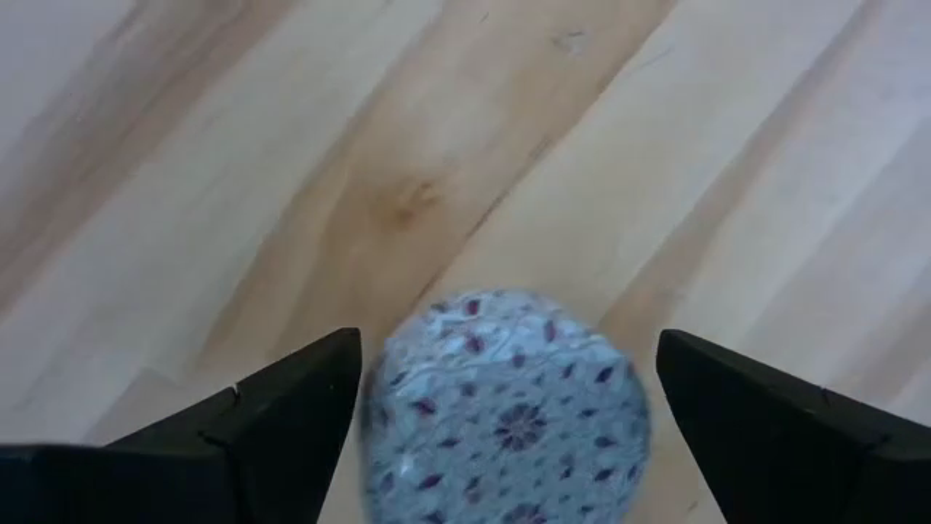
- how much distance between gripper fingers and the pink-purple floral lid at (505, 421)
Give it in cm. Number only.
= 2.1
